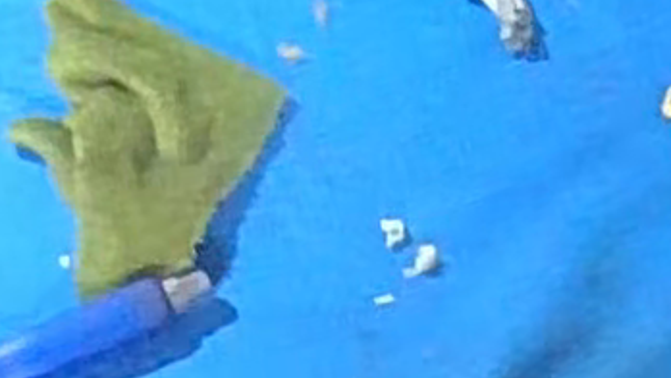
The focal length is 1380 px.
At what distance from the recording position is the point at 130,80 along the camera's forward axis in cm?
51.7

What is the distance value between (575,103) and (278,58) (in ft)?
0.394

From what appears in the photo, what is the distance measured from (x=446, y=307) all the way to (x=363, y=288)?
3.0cm

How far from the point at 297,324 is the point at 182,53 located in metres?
0.131

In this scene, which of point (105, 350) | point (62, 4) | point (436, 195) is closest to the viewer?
point (105, 350)

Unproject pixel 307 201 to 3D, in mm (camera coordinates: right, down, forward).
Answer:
(-10, 5, 508)

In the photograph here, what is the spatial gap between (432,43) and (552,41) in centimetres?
4.9

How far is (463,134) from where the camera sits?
528mm

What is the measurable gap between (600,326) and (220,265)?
0.441ft

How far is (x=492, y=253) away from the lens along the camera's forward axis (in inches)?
19.29

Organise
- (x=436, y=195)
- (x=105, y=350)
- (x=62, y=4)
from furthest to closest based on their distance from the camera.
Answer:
(x=62, y=4), (x=436, y=195), (x=105, y=350)

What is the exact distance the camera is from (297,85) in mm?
547

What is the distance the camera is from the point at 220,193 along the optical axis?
0.499 metres

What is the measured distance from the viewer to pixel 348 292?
1.574 feet

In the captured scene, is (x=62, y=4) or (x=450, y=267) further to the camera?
(x=62, y=4)

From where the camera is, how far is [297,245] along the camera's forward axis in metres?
0.494

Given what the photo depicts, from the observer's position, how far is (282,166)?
51.9cm

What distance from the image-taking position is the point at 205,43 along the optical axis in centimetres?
56.9

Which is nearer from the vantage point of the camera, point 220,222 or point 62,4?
point 220,222

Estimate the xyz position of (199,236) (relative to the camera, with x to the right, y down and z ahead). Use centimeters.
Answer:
(-4.8, 1.7, 48.5)

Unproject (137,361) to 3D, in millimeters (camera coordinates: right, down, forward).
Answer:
(-66, 58, 459)

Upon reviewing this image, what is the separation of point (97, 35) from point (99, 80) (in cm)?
3.2
